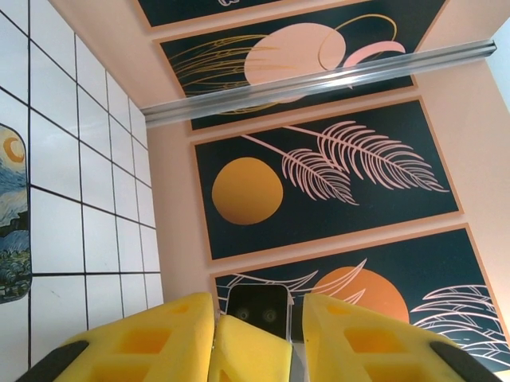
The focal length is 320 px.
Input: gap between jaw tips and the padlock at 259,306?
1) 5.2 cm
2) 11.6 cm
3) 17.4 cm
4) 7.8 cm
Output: 2)
